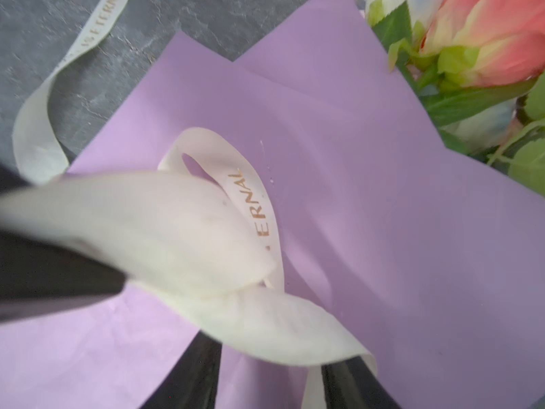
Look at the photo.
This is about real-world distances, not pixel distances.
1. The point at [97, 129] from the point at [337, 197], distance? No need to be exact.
19 cm
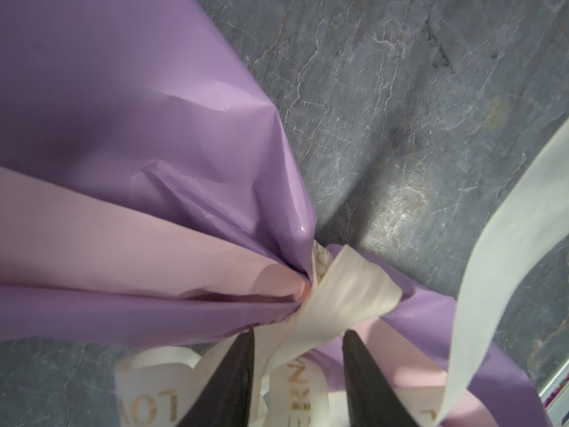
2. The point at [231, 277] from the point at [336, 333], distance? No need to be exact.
4 cm
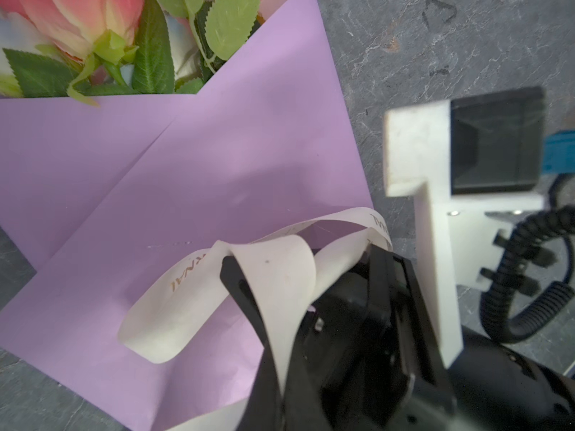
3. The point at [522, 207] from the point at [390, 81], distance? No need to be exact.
21 cm
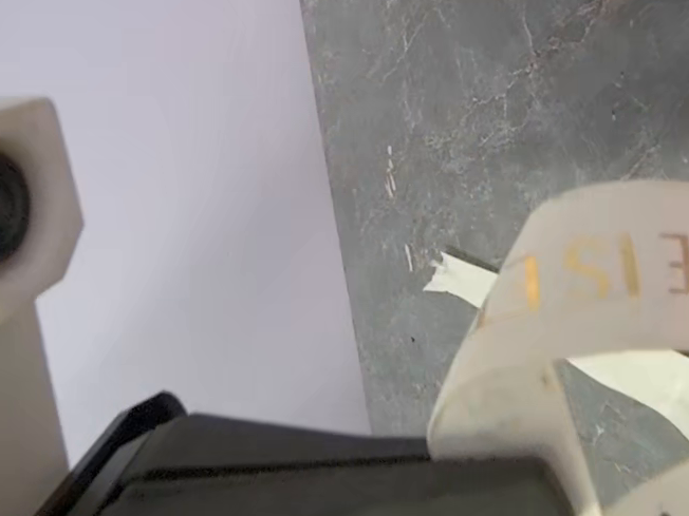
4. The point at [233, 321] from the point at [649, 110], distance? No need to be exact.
48 cm
